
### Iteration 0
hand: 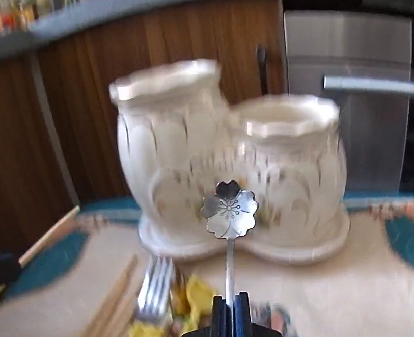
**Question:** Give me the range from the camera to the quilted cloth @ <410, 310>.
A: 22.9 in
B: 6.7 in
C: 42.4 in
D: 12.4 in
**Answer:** B


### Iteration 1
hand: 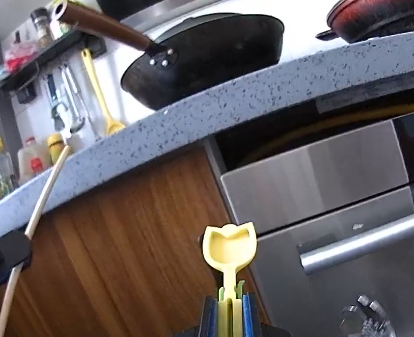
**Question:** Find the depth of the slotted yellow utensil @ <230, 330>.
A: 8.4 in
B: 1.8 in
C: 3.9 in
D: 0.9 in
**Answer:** C

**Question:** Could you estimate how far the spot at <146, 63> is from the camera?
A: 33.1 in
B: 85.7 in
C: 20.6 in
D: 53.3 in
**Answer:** C

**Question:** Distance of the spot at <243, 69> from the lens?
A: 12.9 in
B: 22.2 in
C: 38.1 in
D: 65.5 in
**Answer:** B


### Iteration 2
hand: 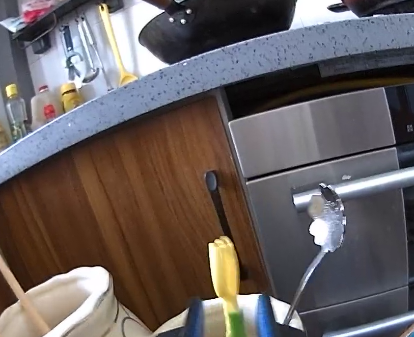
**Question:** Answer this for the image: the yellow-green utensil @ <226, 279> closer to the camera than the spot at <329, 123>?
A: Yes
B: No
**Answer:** A


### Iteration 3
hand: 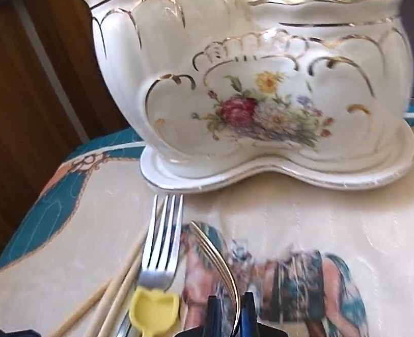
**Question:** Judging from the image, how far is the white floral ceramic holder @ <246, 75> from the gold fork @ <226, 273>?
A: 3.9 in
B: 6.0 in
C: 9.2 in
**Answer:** A

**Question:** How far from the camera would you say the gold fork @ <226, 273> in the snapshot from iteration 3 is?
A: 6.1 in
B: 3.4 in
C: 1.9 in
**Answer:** A

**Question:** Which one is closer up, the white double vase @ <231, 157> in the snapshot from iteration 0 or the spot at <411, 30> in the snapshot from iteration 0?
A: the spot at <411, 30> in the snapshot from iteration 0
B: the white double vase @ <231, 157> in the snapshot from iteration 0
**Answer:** B

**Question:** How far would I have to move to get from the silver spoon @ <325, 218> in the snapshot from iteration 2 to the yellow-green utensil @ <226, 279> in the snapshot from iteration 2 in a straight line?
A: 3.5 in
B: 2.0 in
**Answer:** B

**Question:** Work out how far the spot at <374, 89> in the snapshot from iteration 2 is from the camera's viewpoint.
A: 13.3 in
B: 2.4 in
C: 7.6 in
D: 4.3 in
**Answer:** A

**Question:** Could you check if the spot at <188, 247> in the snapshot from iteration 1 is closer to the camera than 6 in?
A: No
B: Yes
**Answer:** A

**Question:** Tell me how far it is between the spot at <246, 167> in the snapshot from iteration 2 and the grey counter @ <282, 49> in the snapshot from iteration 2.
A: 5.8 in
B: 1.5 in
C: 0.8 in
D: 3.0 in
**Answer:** A

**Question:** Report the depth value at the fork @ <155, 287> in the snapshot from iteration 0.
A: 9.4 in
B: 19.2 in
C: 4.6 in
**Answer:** A

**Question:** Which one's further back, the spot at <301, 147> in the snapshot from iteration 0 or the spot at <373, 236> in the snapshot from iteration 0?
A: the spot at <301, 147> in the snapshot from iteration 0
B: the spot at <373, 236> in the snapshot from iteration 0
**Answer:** B

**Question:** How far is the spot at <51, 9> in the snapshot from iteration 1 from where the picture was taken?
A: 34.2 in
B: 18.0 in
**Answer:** A

